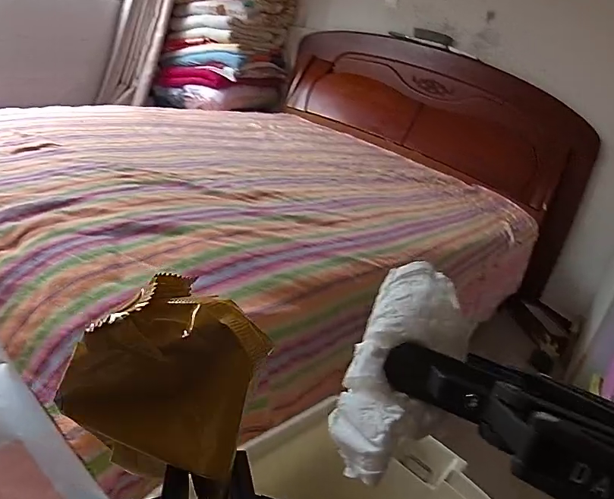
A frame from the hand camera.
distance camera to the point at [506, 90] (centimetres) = 198.8
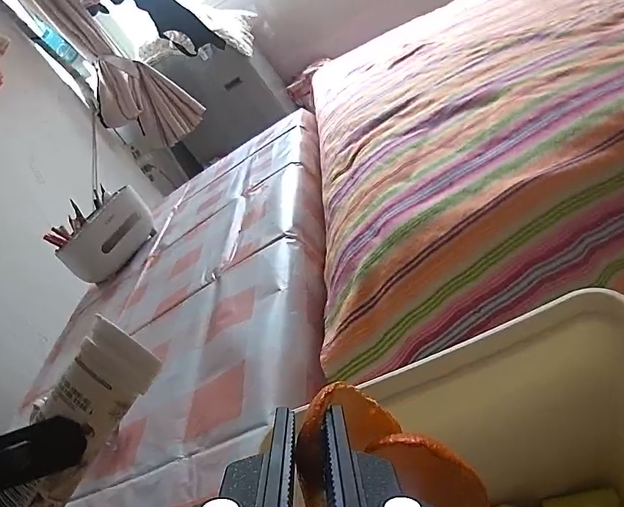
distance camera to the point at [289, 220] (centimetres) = 51.9
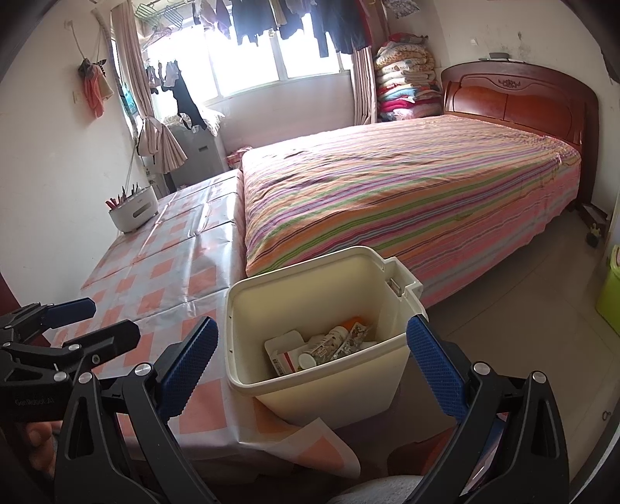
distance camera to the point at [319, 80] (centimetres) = 233.3
